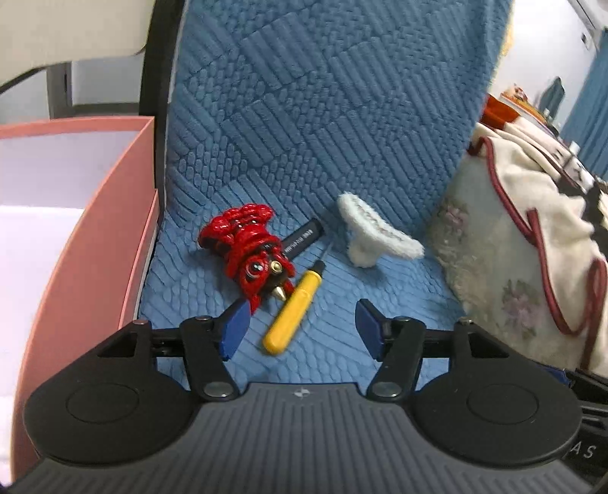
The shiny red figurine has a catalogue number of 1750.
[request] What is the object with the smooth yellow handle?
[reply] It looks like a screwdriver.
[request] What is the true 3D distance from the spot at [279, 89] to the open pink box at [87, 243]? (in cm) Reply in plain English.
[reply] The distance from the spot at [279, 89] to the open pink box at [87, 243] is 22.7 cm.
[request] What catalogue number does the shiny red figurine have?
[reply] Its catalogue number is 1750.
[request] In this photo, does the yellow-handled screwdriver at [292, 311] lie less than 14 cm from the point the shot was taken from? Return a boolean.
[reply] False
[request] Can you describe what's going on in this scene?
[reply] A dark gripper with two blue-tipped fingers reaches toward a blue quilted surface where a few small items lie, including a shiny red figure and a fluffy white object. A pink-sided container stands on the left, and fabric with a floral pattern and a cream cloth with dark red trim are piled on the right.
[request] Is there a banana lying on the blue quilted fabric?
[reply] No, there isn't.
